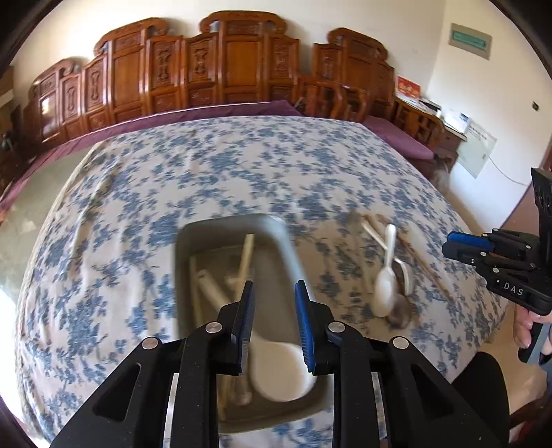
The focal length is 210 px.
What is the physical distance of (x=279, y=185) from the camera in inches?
14.47

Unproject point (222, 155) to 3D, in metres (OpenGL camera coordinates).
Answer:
(-0.113, 0.168, -0.421)

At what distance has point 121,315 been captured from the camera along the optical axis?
18.7cm

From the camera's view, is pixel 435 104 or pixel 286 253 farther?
pixel 435 104

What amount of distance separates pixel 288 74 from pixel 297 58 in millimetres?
141

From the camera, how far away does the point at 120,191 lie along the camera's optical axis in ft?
1.048

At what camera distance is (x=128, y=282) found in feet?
0.709

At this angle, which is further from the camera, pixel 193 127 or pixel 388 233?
pixel 193 127

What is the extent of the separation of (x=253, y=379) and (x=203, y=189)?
0.968ft

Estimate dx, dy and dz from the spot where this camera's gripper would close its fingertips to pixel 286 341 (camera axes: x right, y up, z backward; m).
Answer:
(0.011, -0.076, -0.069)

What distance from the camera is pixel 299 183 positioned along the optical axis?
379mm

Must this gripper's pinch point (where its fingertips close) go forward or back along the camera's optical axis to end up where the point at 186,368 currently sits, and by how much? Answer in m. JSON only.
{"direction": "back", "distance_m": 0.077}

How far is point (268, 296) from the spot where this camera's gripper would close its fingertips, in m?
0.107

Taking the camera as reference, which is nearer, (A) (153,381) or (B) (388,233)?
(A) (153,381)

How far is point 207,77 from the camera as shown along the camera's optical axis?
92.6 cm

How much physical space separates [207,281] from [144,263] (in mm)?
95

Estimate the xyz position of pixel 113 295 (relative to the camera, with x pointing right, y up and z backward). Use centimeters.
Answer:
(-20.2, -7.7, -20.0)

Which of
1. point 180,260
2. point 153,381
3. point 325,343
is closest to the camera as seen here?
point 153,381

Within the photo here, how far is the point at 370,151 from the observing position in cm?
53.8

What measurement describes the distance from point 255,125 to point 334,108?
16.61 inches

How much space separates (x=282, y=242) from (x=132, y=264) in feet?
0.651

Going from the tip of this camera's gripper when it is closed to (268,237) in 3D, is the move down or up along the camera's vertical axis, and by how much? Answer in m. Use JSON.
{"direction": "up", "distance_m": 0.031}

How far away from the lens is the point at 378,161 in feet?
1.642

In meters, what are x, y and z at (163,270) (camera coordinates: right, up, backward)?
(-0.140, -0.045, -0.236)

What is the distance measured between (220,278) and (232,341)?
0.172m

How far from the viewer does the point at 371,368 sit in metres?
0.060

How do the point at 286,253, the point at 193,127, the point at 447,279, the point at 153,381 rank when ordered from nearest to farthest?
the point at 153,381 < the point at 286,253 < the point at 447,279 < the point at 193,127
